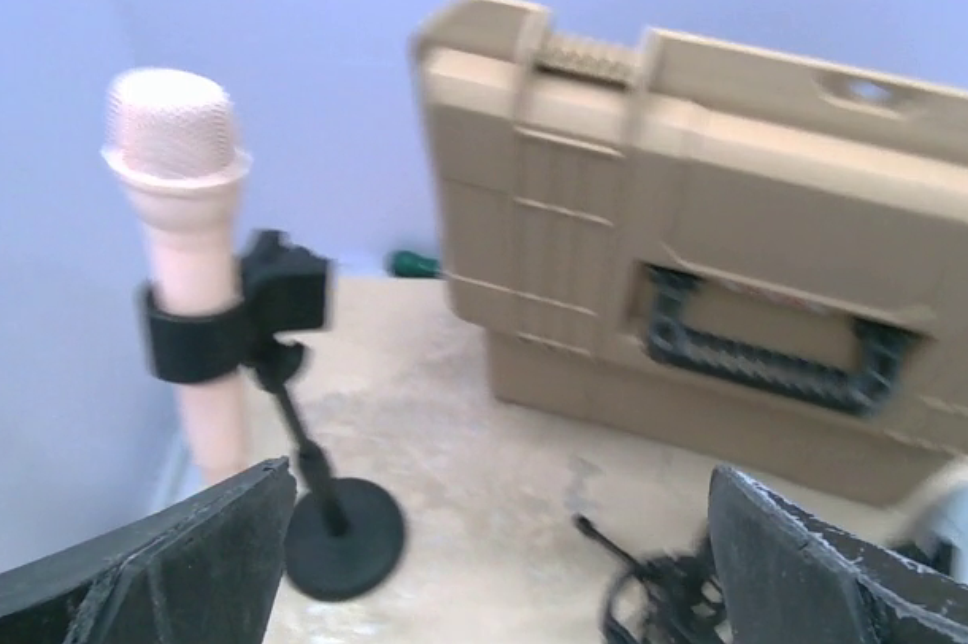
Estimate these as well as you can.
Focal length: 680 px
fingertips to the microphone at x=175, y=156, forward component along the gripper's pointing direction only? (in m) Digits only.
0.151

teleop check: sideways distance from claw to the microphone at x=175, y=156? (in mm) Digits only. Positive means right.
-131

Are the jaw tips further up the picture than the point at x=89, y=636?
yes

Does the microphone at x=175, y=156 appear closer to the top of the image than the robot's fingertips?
yes

